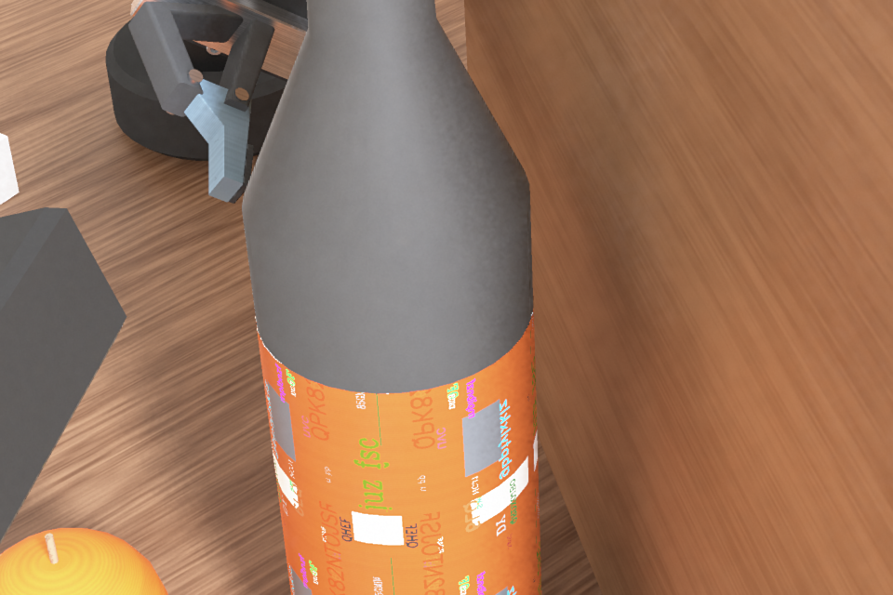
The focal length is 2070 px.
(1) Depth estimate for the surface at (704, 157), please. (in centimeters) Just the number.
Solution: 48.1
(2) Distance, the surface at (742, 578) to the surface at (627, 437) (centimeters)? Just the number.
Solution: 10.3
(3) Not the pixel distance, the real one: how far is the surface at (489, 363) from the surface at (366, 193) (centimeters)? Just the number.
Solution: 6.2
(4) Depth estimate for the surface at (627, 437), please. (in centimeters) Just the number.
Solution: 60.9
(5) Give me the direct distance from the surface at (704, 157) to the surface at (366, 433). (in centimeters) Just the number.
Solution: 12.4
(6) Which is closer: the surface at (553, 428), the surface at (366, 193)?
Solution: surface at (366, 193)
